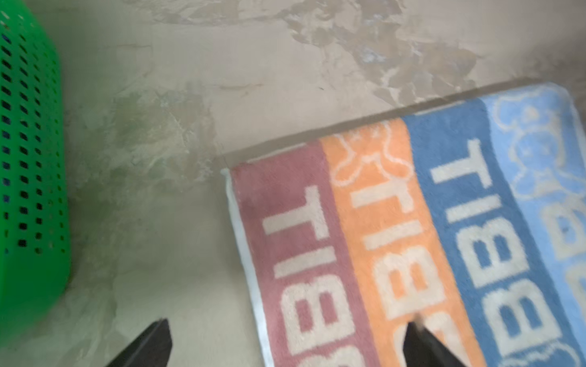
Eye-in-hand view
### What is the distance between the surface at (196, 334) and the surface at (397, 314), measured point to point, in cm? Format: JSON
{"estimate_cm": 12.9}

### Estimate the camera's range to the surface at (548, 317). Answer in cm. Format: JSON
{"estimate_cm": 18.8}

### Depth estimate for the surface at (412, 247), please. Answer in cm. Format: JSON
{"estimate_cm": 19.2}

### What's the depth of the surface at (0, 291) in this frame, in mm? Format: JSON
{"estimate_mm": 95}

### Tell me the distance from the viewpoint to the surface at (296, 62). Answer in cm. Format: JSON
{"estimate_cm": 21.4}

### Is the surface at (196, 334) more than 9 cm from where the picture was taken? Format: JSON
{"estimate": true}

